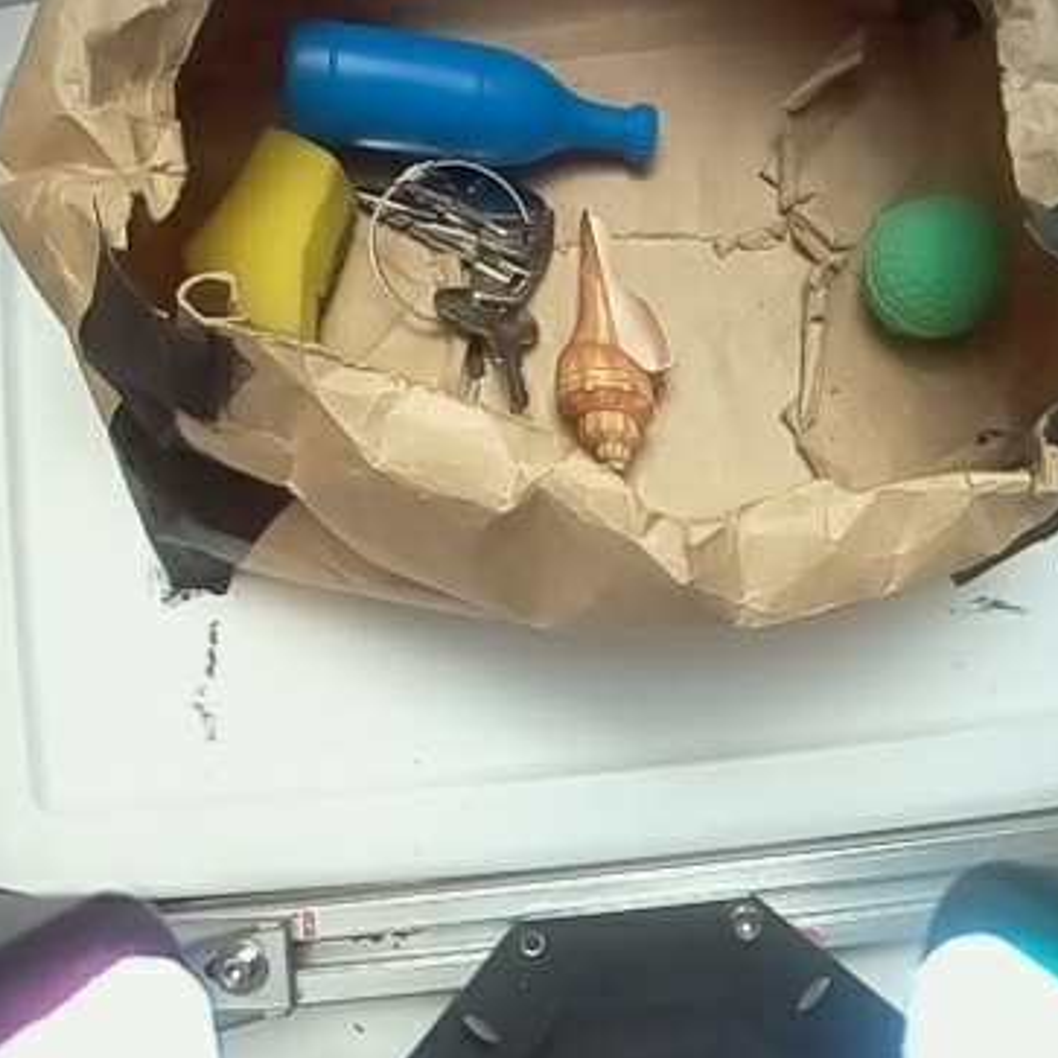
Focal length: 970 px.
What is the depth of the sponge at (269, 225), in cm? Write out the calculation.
Physical span ≈ 3.7 cm
Edges: (225, 196), (337, 270)
Span in pixels = √((337 − 225)² + (270 − 196)²) = 134 px
Depth = focal length × physical span / span in pixels = 970 × 3.7 / 134 = 26.8 cm
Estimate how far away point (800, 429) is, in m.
0.290
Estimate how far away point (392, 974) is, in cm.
28.1
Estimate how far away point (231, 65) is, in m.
0.295
